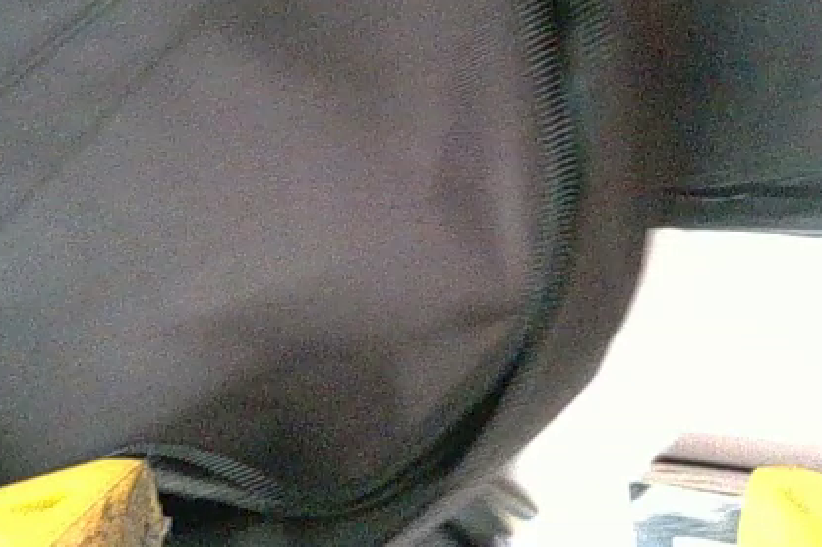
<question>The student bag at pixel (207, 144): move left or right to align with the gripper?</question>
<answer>right</answer>
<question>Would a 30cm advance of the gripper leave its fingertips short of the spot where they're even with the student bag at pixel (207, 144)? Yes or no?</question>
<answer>no</answer>
